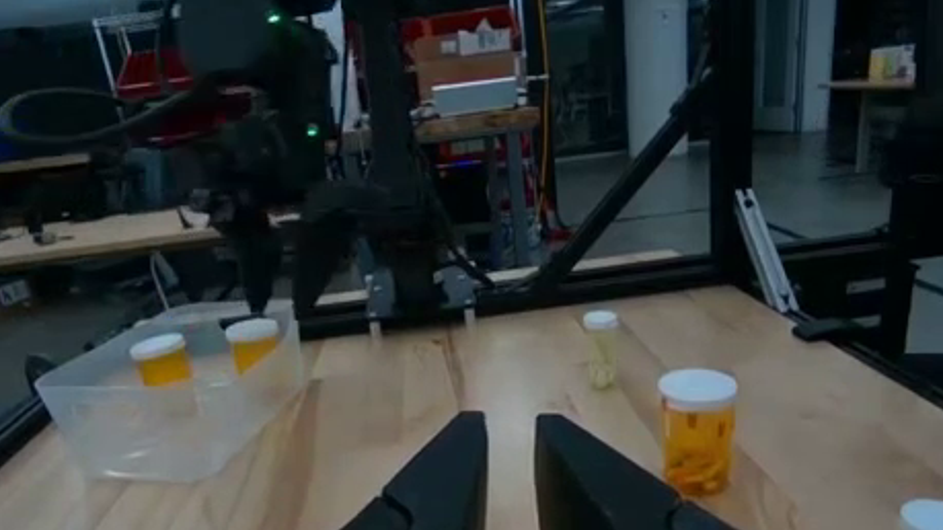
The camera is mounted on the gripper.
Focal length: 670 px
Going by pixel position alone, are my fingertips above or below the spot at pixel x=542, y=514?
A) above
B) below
A

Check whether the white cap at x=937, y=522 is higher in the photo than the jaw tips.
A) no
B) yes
A

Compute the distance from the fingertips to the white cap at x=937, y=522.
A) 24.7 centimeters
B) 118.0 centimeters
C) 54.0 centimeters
A

